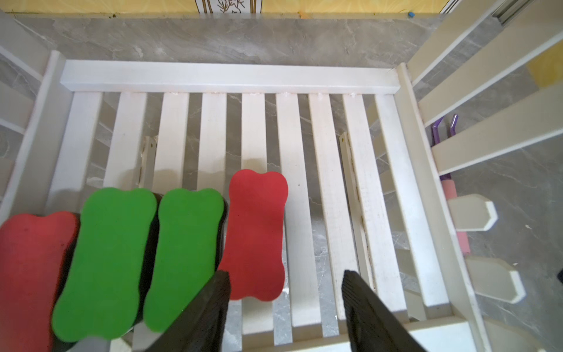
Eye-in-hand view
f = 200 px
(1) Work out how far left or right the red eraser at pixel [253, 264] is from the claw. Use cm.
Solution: left by 1.7cm
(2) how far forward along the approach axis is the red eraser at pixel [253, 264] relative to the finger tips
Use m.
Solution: 0.015m
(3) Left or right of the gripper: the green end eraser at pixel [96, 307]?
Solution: left
